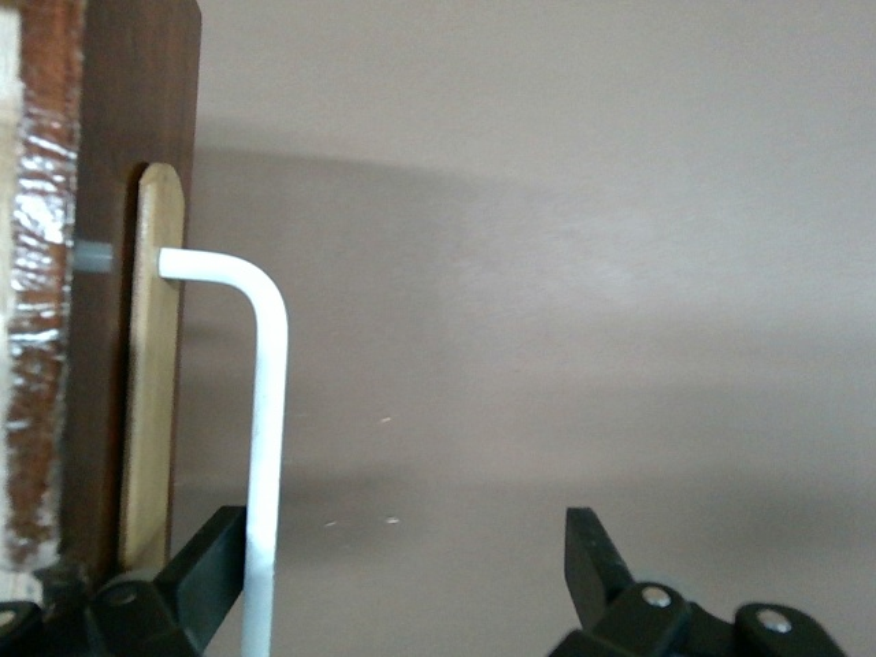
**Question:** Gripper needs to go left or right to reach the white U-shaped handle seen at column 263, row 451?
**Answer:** Left!

